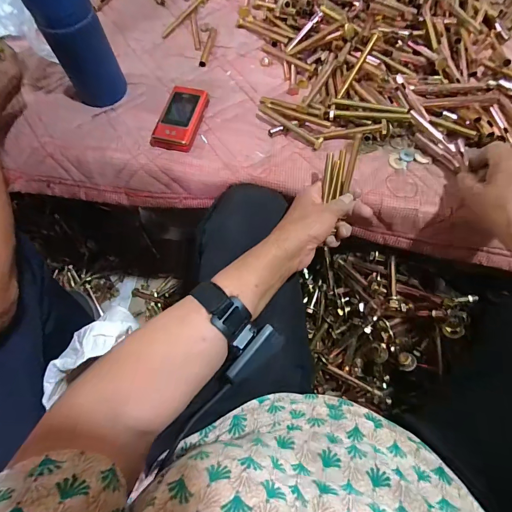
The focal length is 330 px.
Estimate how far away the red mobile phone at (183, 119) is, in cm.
48.4
